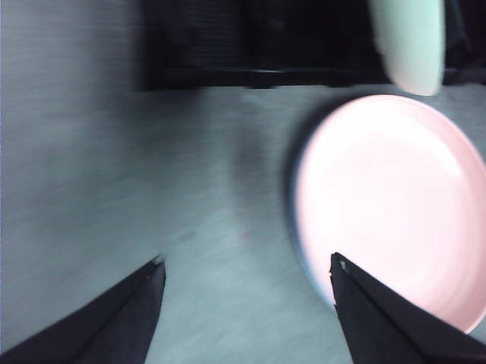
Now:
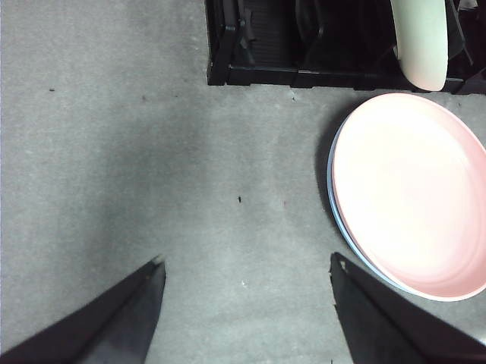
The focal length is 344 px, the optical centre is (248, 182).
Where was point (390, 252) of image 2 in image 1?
hidden
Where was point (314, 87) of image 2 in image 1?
[276, 87]
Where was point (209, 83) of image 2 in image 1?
[141, 89]
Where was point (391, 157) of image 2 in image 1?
[369, 169]
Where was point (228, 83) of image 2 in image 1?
[168, 88]
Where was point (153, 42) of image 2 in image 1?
[67, 38]
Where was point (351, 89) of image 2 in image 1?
[323, 86]
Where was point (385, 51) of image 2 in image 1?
[362, 45]
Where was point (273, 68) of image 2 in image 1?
[225, 68]
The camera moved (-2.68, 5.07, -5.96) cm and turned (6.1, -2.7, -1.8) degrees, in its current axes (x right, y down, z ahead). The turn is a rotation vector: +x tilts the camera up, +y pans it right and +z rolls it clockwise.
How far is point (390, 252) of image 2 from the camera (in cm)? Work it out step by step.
Same point in image 1: hidden, so can't triangulate
Depth by eye ≈ 32.7 cm
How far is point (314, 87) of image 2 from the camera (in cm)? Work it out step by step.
Same point in image 1: (276, 87)
Lens distortion: small
Corrected for the turn = (276, 87) rotated by (-6.1, 2.7, 1.8) degrees = (294, 126)
Disparity in y = 126 - 87 = 39 px
Pixels from centre = 126 - 182 = -56 px
Depth = (focal length · move down - pixels from centre · move ahead) / disparity = (344 · 5.07 - (-56) · (-5.96)) / 39 = (1744.08 - 333.76) / 39 = 1410.32 / 39 = 36.2 cm
